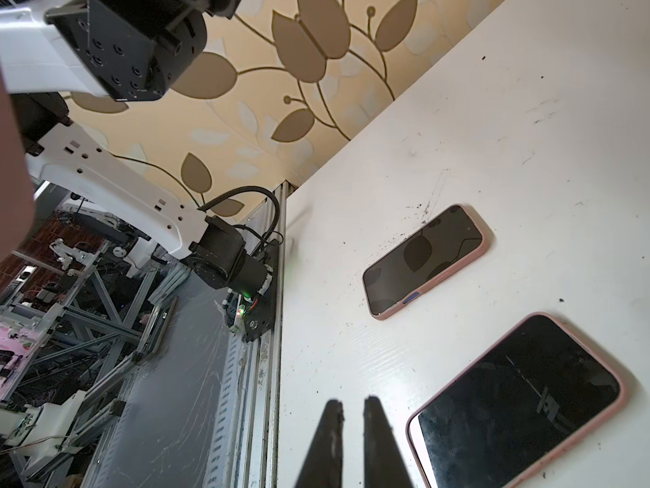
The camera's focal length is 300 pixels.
point (437, 12) distance to camera	58.3cm
point (331, 180) distance from point (437, 12)	37.7cm
depth reading for point (238, 25)	58.7cm
depth order point (583, 431) vs point (331, 180) - farther	Point (331, 180)
lens-to-point (411, 31) distance	60.1cm
farther one between point (191, 85) and point (148, 58)	Point (191, 85)
